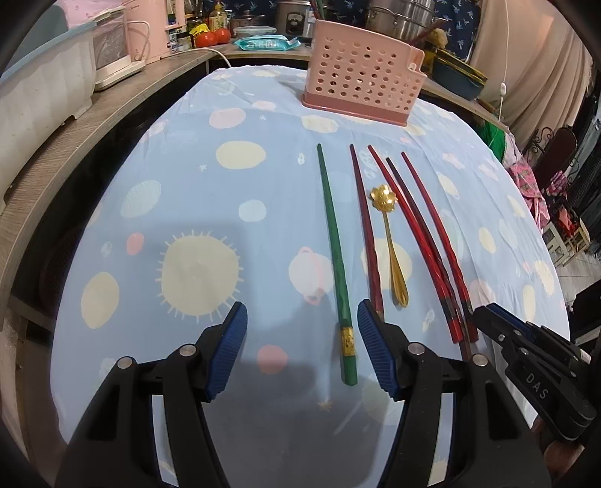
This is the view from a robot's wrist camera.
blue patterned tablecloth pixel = (225,210)
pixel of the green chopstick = (331,233)
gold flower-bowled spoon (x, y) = (390,240)
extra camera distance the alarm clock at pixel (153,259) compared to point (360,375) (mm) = Not in view
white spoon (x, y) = Not in the image
